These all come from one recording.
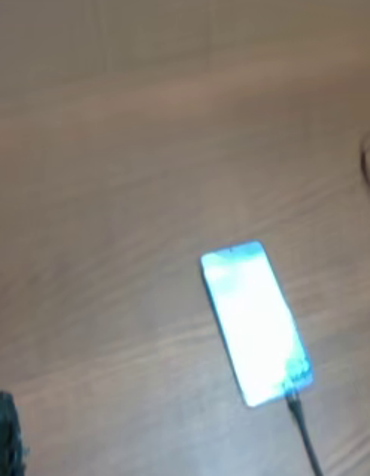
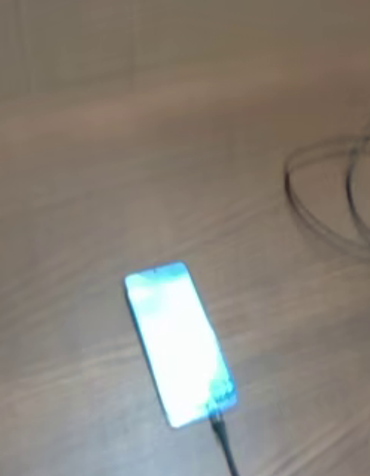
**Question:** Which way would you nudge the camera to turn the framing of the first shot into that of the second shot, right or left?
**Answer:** right

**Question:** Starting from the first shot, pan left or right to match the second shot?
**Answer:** right

